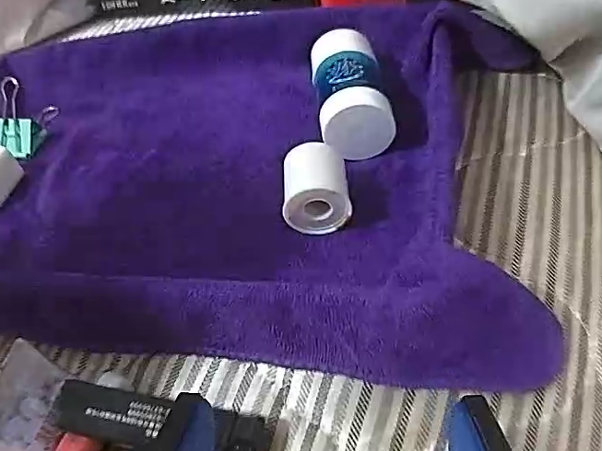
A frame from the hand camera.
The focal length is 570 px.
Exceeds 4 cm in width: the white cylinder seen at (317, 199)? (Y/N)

N

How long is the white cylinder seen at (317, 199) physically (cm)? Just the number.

4.1

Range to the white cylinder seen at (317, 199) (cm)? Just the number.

23.9

